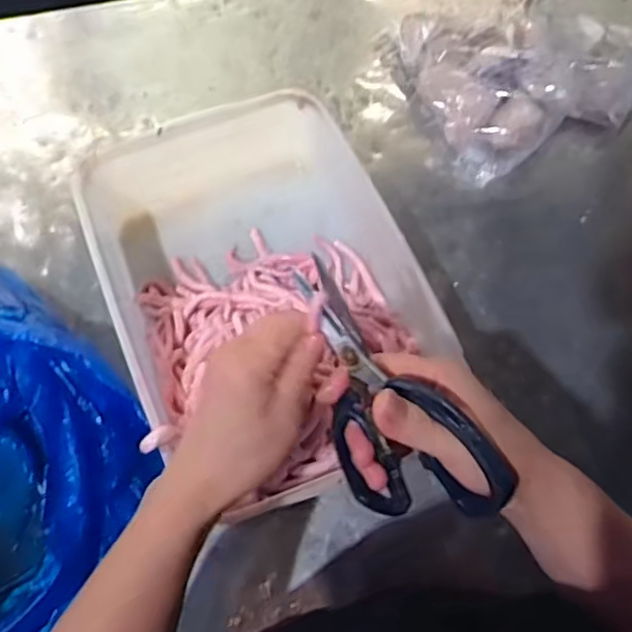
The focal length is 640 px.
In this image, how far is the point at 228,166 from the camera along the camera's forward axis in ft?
2.266

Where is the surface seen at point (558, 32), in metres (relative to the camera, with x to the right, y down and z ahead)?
(0.276, -0.322, 0.730)

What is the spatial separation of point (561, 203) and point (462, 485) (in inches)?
18.59

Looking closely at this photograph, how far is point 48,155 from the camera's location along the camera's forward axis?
28.93 inches

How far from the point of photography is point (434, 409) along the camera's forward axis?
1.094ft

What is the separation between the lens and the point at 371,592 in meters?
0.572

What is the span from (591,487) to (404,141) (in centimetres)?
49.4

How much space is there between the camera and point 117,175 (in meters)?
0.660

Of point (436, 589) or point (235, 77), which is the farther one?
point (235, 77)

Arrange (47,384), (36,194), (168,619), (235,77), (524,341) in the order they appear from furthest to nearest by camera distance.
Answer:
(235,77) > (36,194) > (524,341) > (47,384) > (168,619)

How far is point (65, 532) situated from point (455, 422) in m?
0.372

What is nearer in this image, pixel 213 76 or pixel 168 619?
pixel 168 619

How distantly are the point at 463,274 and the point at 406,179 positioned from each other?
0.424 feet

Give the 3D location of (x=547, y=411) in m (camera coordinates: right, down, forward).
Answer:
(0.223, 0.092, 0.620)

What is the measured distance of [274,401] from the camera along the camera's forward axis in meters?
0.355

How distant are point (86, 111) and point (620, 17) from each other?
66.1cm

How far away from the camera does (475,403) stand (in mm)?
355

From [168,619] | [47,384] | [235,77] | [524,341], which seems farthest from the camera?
[235,77]

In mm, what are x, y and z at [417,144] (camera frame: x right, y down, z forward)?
(118, -200, 750)

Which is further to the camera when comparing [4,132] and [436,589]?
[4,132]

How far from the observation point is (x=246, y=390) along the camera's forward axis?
1.150 feet

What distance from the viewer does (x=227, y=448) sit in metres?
0.353

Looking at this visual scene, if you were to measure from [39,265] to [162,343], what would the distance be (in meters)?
0.177
